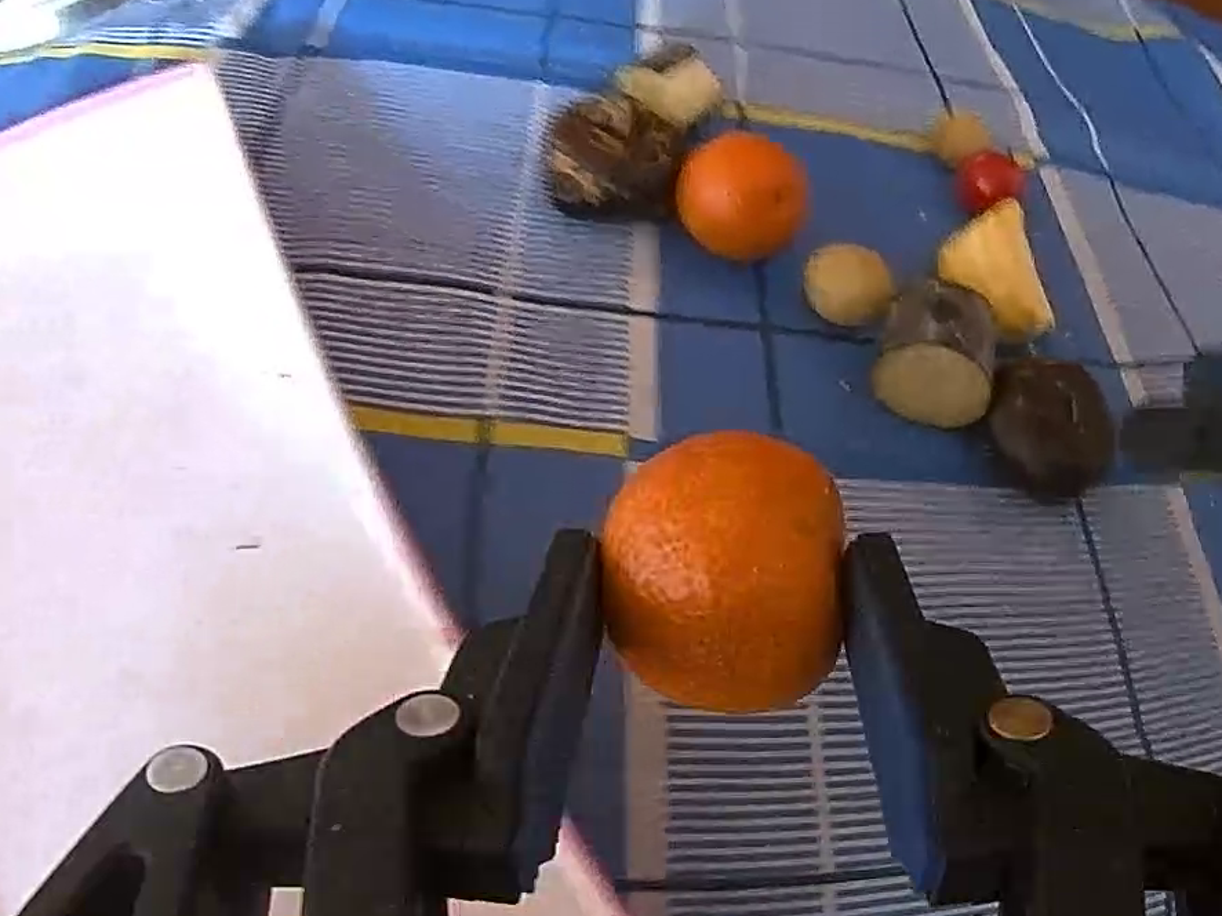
Does a 0.5 inches opening suffice to grasp the small orange at column 722, row 537 across its width? Yes or no? No
How far away does the small orange at column 722, row 537 sit from the point where this was shot? In inches, please. Digits only. 4
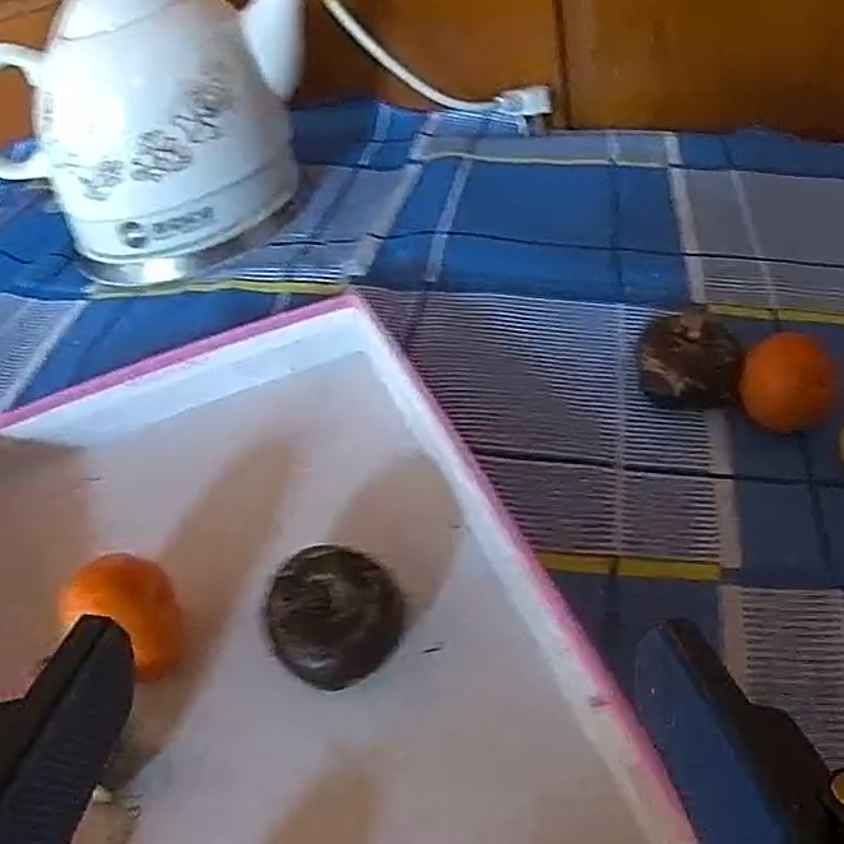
Does a 3 inches opening suffice to grasp the dark brown fruit at column 335, row 607 across its width? Yes or no? Yes
How far away does the white electric kettle at column 166, row 153 sit from the point where this was shot? In inches, please. Digits only. 16
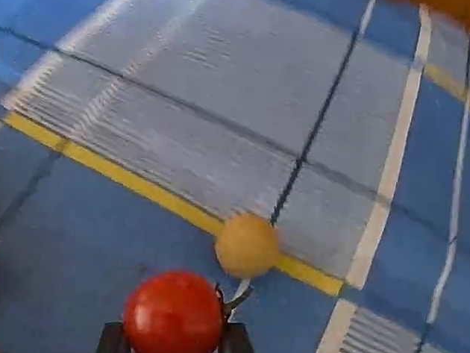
How far away does the pale round fruit at column 247, row 243 sit from the point where this was shot? In inches, please. Digits only. 6
